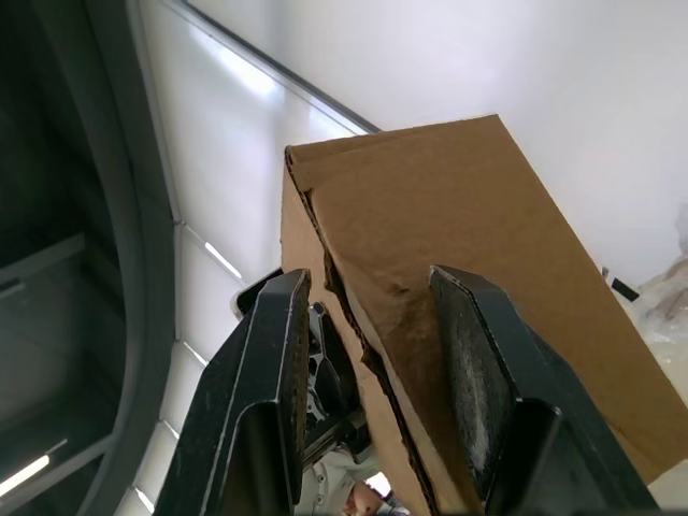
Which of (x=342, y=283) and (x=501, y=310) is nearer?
(x=501, y=310)

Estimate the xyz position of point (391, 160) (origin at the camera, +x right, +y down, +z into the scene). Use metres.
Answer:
(0.013, -0.028, 0.124)

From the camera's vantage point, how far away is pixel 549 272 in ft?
0.389

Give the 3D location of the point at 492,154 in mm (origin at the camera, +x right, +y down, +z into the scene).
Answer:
(46, -33, 135)

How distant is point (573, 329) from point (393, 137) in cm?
7.4

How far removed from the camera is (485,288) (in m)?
0.078

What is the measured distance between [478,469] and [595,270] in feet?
0.258

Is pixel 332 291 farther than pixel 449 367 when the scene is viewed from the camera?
Yes

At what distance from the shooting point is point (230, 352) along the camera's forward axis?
0.069m

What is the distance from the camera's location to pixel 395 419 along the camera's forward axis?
10.7 cm

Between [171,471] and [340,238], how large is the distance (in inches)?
2.54

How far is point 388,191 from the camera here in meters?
0.117

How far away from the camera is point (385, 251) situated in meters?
0.106

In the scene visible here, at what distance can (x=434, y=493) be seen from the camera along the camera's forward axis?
9.4 centimetres

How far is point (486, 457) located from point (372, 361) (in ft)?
0.146

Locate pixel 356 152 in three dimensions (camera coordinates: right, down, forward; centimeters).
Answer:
(0.2, -3.0, 12.2)

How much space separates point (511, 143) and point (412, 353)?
8.4 centimetres

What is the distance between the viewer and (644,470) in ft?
0.314

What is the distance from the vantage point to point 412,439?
100mm

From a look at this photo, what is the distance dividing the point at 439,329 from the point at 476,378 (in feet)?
0.074
